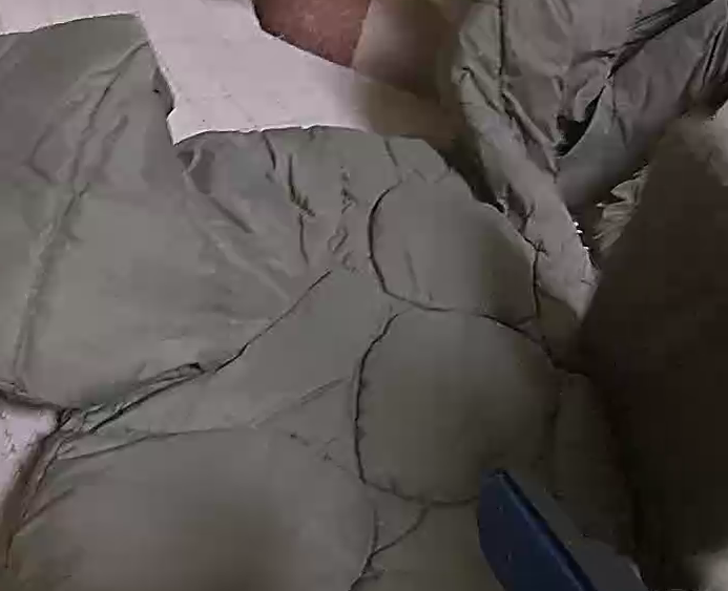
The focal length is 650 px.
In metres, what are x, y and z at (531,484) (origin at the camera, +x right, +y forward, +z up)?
(0.030, 0.107, -0.032)

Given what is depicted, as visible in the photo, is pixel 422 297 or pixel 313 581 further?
pixel 422 297

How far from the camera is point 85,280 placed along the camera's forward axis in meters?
0.19

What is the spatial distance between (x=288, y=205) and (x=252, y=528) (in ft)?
0.55

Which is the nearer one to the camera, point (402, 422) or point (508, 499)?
point (508, 499)

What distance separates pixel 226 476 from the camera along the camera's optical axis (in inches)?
7.48

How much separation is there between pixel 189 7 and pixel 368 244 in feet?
0.96

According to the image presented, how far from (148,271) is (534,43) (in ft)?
0.94

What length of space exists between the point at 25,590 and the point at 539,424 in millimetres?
214

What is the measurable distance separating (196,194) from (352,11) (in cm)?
31.9

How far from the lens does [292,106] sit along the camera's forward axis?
43.9cm

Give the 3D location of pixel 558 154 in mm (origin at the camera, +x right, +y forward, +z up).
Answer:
(153, 476, 105)

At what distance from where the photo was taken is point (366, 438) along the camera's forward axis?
0.23 metres

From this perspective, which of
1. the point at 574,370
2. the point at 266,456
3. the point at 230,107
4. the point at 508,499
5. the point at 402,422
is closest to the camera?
the point at 508,499

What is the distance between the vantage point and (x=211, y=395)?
212 mm

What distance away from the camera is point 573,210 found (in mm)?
451

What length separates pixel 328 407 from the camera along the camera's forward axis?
0.23 meters

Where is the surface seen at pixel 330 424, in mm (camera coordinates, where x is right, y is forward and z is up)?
(-11, 228, -46)

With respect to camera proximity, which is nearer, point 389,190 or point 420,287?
point 420,287

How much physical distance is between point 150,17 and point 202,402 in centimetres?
34.5

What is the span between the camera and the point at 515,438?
264 mm

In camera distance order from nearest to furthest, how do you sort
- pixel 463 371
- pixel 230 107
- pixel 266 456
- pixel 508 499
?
pixel 508 499, pixel 266 456, pixel 463 371, pixel 230 107

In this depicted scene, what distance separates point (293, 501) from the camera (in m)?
0.19
